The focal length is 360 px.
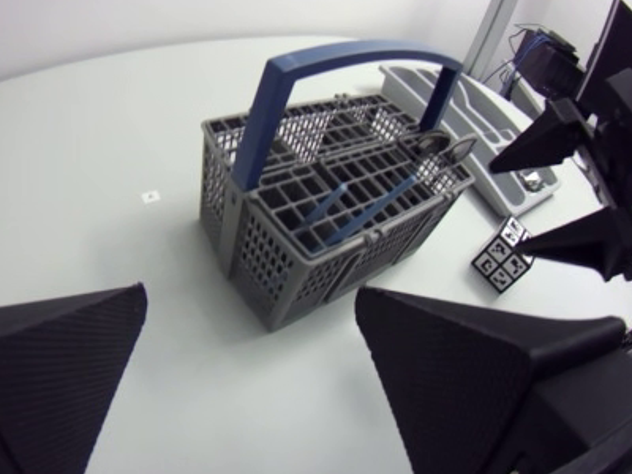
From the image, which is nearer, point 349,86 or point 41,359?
point 41,359

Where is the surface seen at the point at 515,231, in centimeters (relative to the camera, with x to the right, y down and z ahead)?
(25.3, -0.1, 40.1)

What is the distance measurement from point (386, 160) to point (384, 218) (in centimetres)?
7.0

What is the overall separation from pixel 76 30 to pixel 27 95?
15.5 centimetres

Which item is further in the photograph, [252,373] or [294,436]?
[252,373]

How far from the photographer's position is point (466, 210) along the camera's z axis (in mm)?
496

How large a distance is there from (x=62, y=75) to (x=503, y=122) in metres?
0.87

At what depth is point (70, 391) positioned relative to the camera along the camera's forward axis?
0.184 ft

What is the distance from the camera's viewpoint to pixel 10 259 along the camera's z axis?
0.817ft

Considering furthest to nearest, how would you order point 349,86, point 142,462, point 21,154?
point 349,86 → point 21,154 → point 142,462

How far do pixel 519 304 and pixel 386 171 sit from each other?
285mm

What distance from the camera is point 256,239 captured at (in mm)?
250

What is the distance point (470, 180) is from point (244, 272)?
8.86 inches

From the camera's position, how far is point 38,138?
345mm

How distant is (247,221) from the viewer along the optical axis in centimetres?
24.9

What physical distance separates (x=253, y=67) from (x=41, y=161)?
401 mm

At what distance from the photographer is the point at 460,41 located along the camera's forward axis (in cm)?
119.7

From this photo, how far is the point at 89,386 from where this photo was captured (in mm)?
64

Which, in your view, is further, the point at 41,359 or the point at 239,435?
the point at 239,435

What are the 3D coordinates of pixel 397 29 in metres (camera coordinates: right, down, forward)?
(0.274, -0.618, 0.946)

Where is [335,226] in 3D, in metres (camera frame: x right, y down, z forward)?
(0.013, -0.007, 0.236)

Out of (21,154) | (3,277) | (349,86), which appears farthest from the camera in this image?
(349,86)

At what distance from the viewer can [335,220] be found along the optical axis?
238 millimetres
